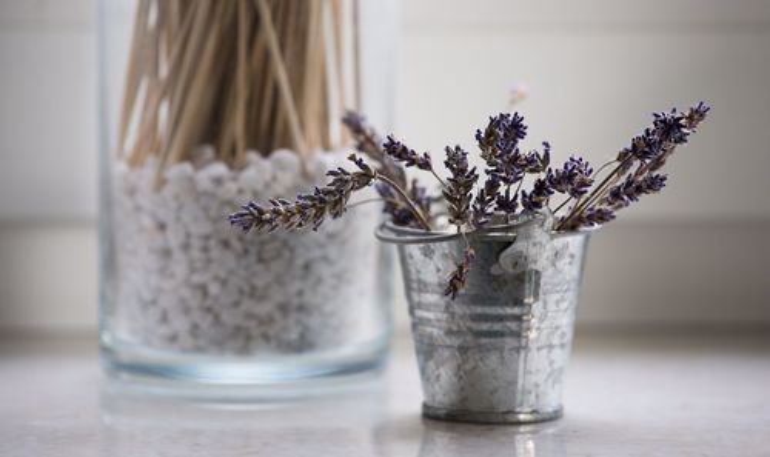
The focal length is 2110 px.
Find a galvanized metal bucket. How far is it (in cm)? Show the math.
Pixel: (492, 319)
Opposite edges: (487, 230), (498, 422)
Size in pixels = sqrt((498 - 487)**2 + (422 - 230)**2) = 192 px
Physical size ~ 5.2 cm
Depth = focal length * physical size / size in pixels = 2110 * 5.2 / 192 = 57.1 cm
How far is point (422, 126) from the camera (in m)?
0.774
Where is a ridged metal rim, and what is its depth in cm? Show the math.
Pixel: (482, 233)
Opposite edges: (374, 236), (599, 226)
Size in pixels = sqrt((599 - 374)**2 + (236 - 226)**2) = 225 px
Physical size ~ 6.2 cm
Depth = focal length * physical size / size in pixels = 2110 * 6.2 / 225 = 58.1 cm
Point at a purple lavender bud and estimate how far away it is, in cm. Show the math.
Pixel: (307, 202)
Opposite edges: (241, 228), (376, 176)
Size in pixels = sqrt((376 - 241)**2 + (228 - 176)**2) = 145 px
Physical size ~ 3.7 cm
Depth = focal length * physical size / size in pixels = 2110 * 3.7 / 145 = 53.8 cm
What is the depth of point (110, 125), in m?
0.663
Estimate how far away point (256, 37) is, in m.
0.633
